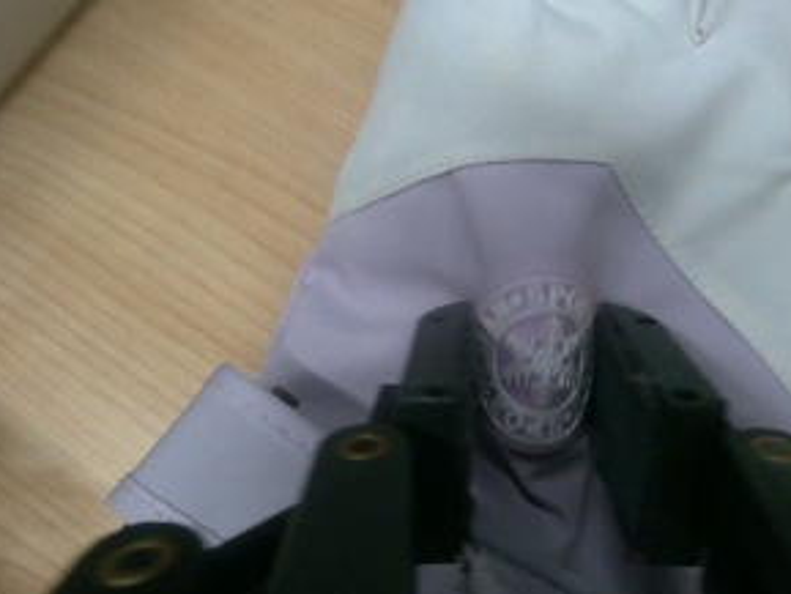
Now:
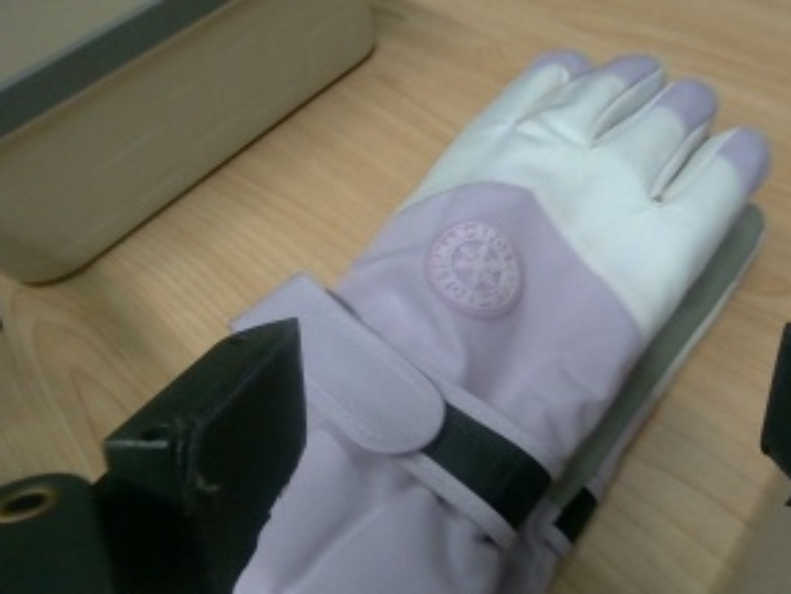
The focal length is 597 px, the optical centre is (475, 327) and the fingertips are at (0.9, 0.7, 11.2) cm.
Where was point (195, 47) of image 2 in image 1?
out of view
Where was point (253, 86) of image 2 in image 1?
out of view
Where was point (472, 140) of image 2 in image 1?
[447, 45]
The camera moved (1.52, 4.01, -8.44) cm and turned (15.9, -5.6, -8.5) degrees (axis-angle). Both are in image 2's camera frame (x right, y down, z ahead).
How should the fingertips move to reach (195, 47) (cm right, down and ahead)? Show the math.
Match in image 1: out of view, so can't triangulate
Depth: about 27.2 cm
Right of the camera: about -12.9 cm
Down from the camera: about -12.9 cm
Offset = (right, down, depth) - fingertips = (-12.9, -12.9, 27.2) - (0.9, 0.7, 11.2) = (-13.8, -13.6, 16.0) cm
If I closed now, would that point be between the fingertips? no
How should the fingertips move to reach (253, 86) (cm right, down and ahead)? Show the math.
Match in image 1: out of view, so can't triangulate
Depth: about 30.8 cm
Right of the camera: about -11.5 cm
Down from the camera: about -12.6 cm
Offset = (right, down, depth) - fingertips = (-11.5, -12.6, 30.8) - (0.9, 0.7, 11.2) = (-12.4, -13.3, 19.6) cm
If I closed now, would that point be between the fingertips? no
